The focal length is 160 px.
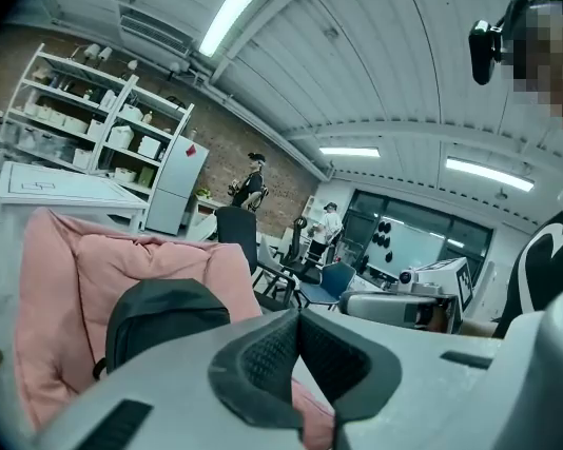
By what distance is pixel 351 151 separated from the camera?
8.586 feet

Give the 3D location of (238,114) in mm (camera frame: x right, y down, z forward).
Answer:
(-906, -2278, 2902)

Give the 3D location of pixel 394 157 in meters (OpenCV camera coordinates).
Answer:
(2.231, -1.384, 2.609)

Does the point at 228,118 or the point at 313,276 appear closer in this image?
the point at 313,276

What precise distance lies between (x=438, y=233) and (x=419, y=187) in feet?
3.95

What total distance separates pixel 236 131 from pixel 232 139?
21.8cm

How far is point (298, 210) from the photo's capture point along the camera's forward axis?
16.595 feet

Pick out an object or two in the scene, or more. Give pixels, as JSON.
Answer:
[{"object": "seat", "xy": [63, 270]}, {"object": "backpack", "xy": [158, 316]}]

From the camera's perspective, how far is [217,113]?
9.405 feet

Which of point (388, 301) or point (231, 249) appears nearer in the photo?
point (388, 301)

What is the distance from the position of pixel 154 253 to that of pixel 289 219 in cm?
459.0

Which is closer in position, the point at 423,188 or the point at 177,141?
the point at 177,141

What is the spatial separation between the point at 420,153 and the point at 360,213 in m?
2.38

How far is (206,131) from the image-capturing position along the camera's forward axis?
2.88 meters

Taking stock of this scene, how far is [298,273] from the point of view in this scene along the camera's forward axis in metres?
1.94

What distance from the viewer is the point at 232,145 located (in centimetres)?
329.1

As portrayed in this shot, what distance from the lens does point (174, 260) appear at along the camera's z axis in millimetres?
417

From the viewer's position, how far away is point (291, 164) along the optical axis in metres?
4.35
